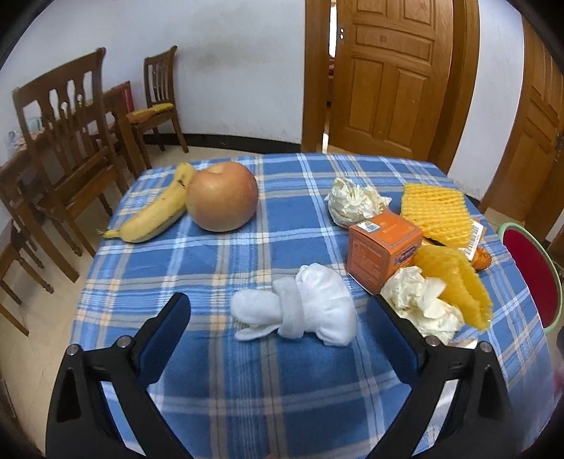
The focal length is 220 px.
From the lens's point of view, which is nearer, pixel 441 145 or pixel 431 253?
pixel 431 253

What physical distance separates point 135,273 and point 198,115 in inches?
65.35

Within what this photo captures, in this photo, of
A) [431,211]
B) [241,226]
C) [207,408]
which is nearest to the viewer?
[207,408]

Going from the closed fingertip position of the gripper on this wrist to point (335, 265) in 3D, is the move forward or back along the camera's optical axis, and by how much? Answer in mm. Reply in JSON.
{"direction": "forward", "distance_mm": 58}

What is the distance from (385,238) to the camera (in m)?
0.139

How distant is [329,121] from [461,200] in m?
1.576

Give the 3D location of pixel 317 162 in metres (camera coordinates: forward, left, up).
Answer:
(0.314, -0.058, 0.108)

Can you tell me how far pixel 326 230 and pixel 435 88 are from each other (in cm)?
144.6

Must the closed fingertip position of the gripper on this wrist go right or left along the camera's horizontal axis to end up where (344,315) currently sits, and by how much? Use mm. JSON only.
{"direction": "right", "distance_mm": 42}

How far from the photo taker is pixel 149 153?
5.493ft

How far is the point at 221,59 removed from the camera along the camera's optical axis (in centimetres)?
105.8

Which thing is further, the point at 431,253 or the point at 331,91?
the point at 331,91

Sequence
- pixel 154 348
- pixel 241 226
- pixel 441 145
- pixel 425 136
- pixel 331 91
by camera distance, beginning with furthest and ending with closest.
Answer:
pixel 331 91 → pixel 425 136 → pixel 441 145 → pixel 241 226 → pixel 154 348

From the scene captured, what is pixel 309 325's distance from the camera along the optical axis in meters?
0.125

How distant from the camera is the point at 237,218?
19.6 centimetres

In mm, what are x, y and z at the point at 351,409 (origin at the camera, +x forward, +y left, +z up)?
(103, -48, -117)

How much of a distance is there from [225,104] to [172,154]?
0.664 m

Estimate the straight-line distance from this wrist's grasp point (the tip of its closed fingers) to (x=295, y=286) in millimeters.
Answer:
11

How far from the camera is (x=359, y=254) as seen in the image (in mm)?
160

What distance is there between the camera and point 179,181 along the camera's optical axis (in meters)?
0.225

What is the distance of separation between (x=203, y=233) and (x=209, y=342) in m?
0.112

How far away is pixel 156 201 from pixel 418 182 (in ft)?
1.219

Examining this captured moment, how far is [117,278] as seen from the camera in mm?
171

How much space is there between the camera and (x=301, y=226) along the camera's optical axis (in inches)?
8.73

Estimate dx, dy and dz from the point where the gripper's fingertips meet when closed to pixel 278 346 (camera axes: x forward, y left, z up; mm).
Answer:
(8, 0, -45)

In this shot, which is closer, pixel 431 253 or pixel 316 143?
pixel 431 253

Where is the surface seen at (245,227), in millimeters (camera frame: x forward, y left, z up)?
(220, 35, 6)
